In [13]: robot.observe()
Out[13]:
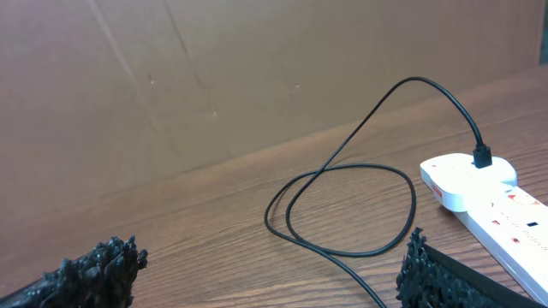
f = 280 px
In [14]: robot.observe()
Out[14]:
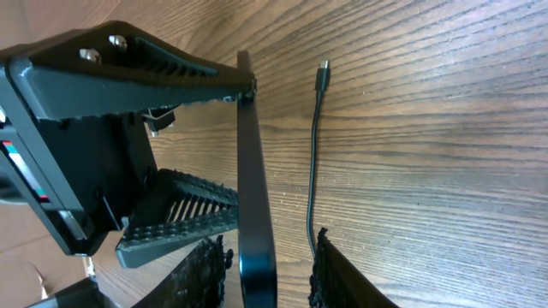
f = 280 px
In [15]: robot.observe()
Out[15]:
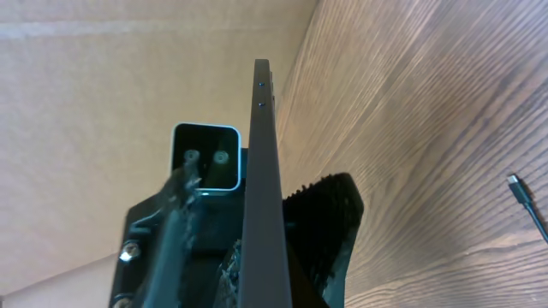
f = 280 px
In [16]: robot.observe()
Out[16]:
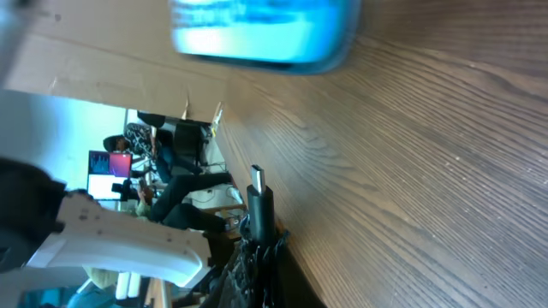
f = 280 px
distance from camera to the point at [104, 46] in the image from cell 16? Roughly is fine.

703mm

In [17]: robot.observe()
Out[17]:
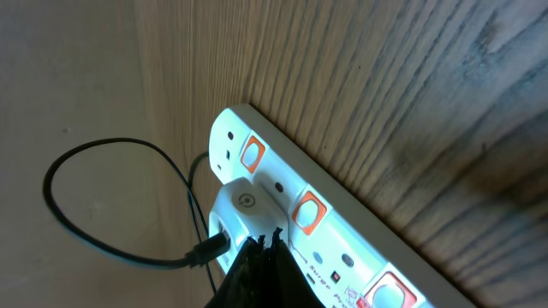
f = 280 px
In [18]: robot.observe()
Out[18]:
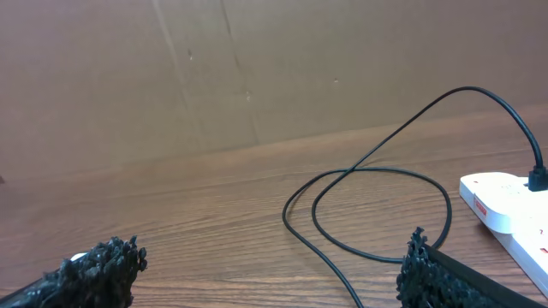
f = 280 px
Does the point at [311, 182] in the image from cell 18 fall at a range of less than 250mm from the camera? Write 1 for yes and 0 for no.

0

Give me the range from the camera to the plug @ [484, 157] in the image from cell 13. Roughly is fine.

268mm

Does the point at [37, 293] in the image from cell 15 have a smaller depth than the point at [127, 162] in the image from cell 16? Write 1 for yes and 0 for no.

1

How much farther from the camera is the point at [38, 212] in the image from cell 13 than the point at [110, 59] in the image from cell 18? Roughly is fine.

130mm

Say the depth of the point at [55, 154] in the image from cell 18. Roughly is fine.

775mm

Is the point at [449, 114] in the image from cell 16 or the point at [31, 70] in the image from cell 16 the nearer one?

the point at [449, 114] in the image from cell 16

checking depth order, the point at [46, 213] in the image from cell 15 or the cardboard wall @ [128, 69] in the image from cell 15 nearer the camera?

the cardboard wall @ [128, 69] in the image from cell 15

